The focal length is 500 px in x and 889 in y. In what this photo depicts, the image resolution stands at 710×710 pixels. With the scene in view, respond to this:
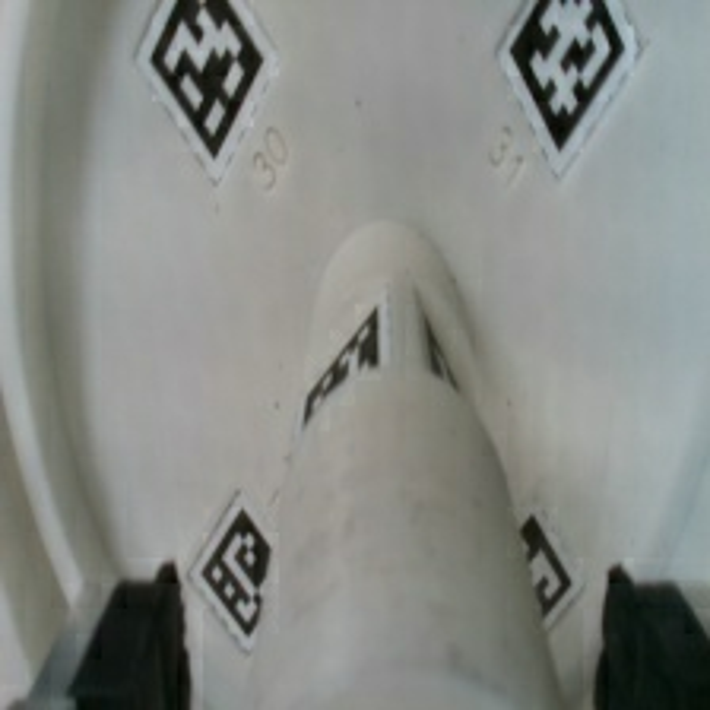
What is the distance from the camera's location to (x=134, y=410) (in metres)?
0.147

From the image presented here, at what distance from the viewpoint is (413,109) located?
126 mm

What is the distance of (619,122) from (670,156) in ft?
0.047

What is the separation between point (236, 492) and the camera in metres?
0.152

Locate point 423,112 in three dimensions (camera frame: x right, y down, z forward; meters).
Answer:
(0.016, -0.034, 0.126)

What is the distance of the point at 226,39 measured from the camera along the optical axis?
123mm

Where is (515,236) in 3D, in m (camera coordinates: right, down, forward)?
(0.041, -0.017, 0.133)

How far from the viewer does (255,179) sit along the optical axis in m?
0.131

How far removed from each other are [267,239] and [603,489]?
10.6 centimetres

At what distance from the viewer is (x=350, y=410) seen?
0.078 m

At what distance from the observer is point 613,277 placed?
134 millimetres

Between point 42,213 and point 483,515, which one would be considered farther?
point 42,213

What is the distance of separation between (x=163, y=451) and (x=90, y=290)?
3.3cm

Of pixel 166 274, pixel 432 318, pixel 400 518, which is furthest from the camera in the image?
pixel 166 274

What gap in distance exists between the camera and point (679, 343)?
13.8 centimetres

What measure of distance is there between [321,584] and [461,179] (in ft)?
0.283

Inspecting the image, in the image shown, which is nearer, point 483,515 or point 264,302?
point 483,515

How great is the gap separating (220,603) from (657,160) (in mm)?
145

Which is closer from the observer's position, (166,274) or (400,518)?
(400,518)

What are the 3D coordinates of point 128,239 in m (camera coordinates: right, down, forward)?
(-0.062, -0.017, 0.135)

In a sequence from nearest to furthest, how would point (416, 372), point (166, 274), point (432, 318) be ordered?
1. point (416, 372)
2. point (432, 318)
3. point (166, 274)

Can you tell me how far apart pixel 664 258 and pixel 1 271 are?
0.169 meters

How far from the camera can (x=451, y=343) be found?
0.376ft
